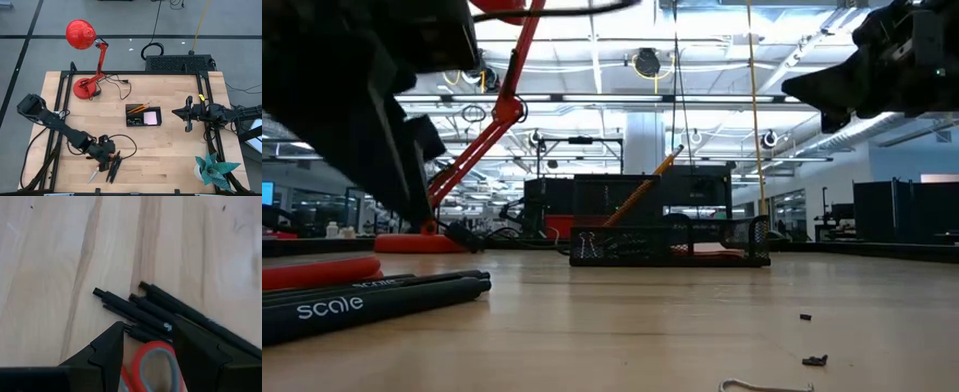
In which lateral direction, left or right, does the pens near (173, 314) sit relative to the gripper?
right
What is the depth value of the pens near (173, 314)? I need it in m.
0.151
